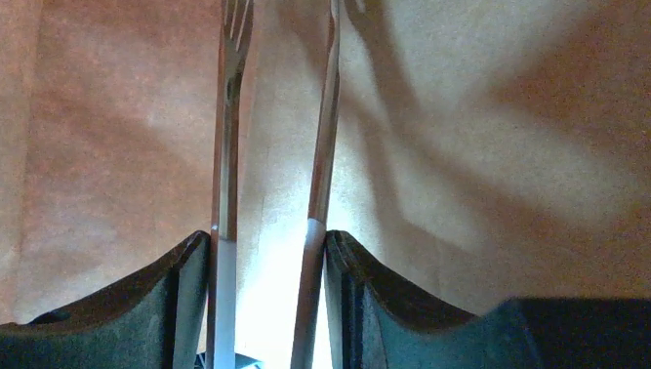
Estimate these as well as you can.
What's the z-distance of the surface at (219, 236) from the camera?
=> 14.3 centimeters
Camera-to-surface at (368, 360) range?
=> 8.6 centimeters
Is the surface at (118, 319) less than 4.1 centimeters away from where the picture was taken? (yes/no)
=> no
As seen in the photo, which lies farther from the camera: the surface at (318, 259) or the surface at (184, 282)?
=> the surface at (318, 259)
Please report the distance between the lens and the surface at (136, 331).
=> 7.1 centimeters
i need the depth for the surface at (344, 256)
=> 11.6 centimeters
